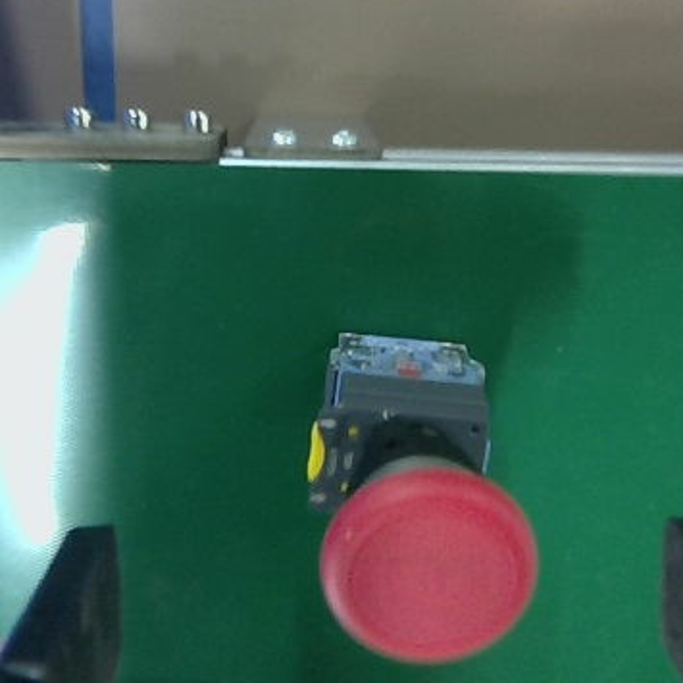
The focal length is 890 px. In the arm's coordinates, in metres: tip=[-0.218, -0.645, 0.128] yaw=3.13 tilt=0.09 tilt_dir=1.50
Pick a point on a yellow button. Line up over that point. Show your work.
Yellow button: at (318, 441)
Going straight down, the gripper lands at: (379, 518)
Offset right in the image ≈ -0.011 m
Offset up in the image ≈ -0.002 m
Image right, in the arm's axes = (cos(yaw), sin(yaw)) = (cos(3.13), sin(3.13)) = (-1.000, 0.012)
Image up, in the arm's axes = (-sin(yaw), cos(yaw)) = (-0.012, -1.000)
Move = offset right * image right + offset up * image up = -0.011 * (-1.000, 0.012) + (-0.002) * (-0.012, -1.000) = (0.011, 0.002) m
Goal = tip + move = (-0.218, -0.645) + (0.011, 0.002) = (-0.207, -0.643) m
Distance to move = sqrt(0.011^2 + 0.002^2) = 0.011 m
Lined up before moving (within 0.02 m)? 0.011 < 0.02, so yes
